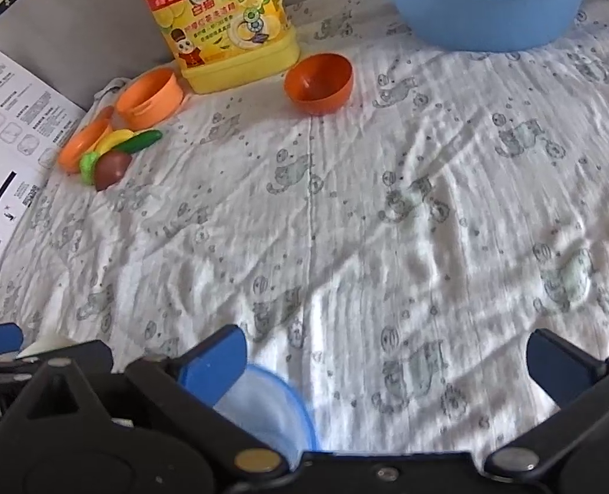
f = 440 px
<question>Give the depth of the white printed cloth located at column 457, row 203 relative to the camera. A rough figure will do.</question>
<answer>Somewhere near 29cm.</answer>
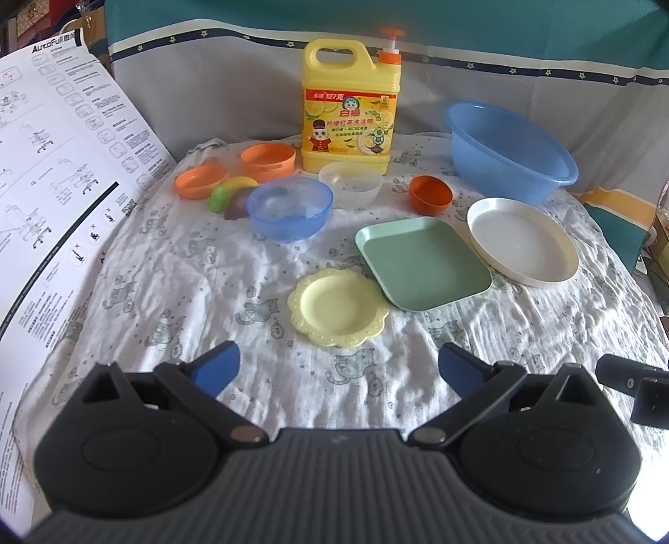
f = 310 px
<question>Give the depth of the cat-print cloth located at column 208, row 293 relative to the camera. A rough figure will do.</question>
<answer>Somewhere near 32cm.</answer>
